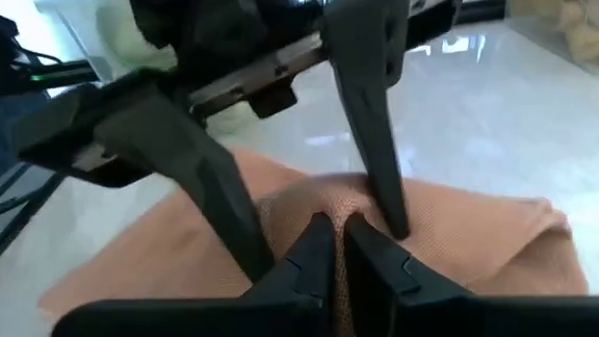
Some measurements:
What depth does the camera see the spot at pixel (x=407, y=81) at, in millimeters? Answer in JSON.
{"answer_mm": 407}
Please compare the spot at pixel (x=588, y=51) and the spot at pixel (x=210, y=93) and say which is nearer to the camera. Answer in JSON.
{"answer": "spot at pixel (x=210, y=93)"}
The spot at pixel (x=305, y=91) — depth, in millimeters? Answer in JSON.
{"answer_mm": 428}
What depth does the camera see the spot at pixel (x=8, y=261) at, in millimeters? Answer in JSON.
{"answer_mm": 261}
Find the distance between the spot at pixel (x=251, y=50) and the camera. In millimeters, please. Answer in JSON.
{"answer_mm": 131}
What's the camera depth reading for the spot at pixel (x=272, y=27), in millimeters? Answer in JSON.
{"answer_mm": 128}
Let me check the distance from the spot at pixel (x=407, y=81) to the spot at pixel (x=305, y=91). In millimeters, please. Answer in JSON.
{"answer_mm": 125}
